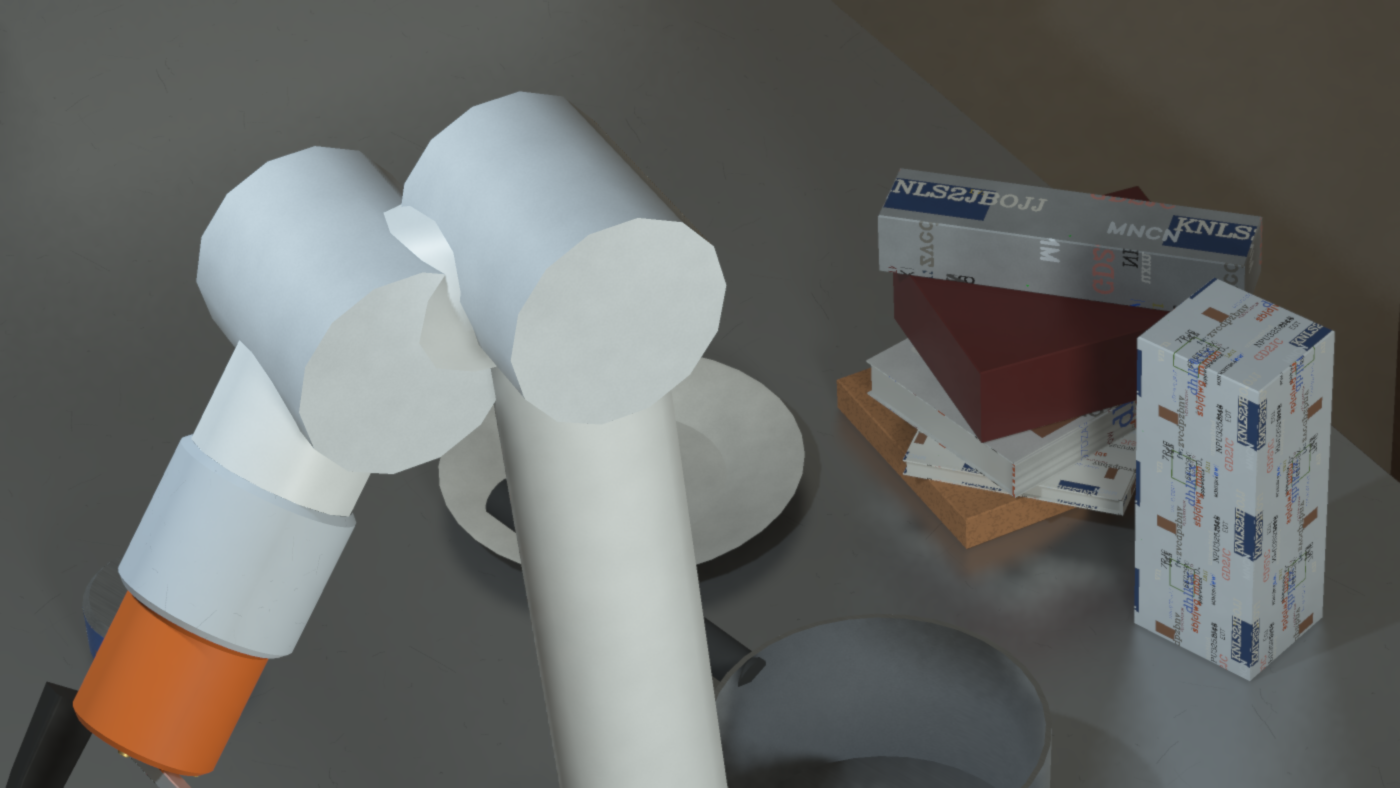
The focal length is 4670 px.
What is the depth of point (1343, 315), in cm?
420.8
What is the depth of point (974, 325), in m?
2.504
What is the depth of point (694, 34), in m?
2.927
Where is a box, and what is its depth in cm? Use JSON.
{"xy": [1063, 241], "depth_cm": 249.8}
